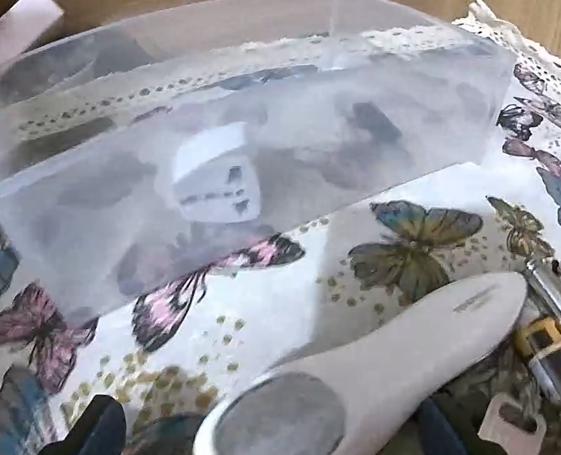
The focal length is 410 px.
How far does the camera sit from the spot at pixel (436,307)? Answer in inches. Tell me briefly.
Somewhere near 5.3 inches.

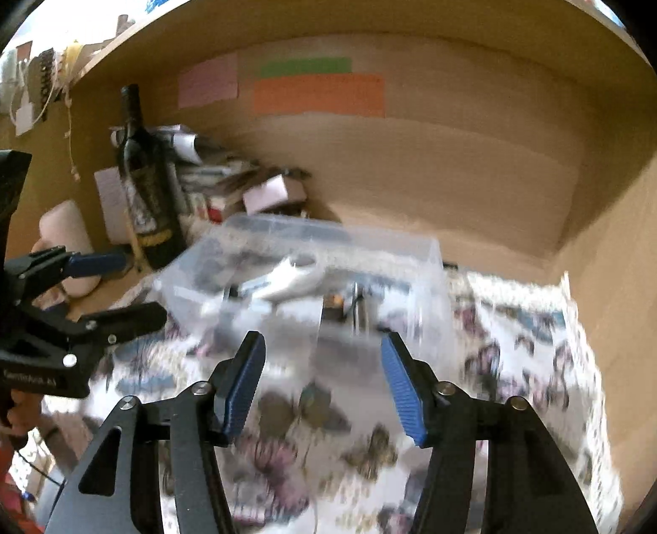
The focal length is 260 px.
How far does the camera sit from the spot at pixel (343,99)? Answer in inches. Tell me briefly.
Somewhere near 12.4 inches.

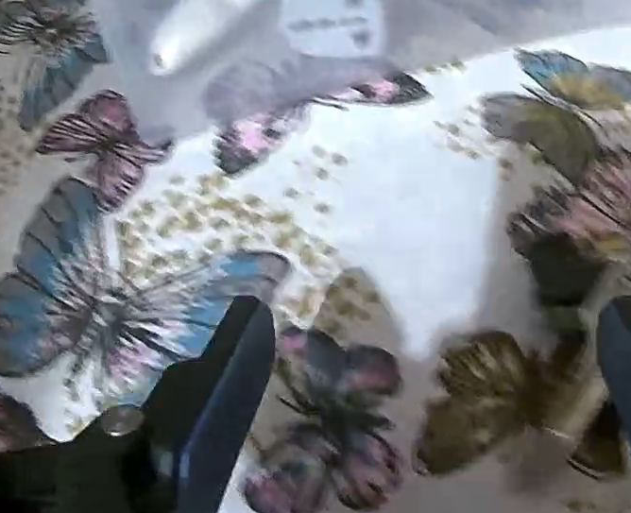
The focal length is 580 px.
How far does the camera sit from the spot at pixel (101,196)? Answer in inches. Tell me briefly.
Somewhere near 7.2 inches.

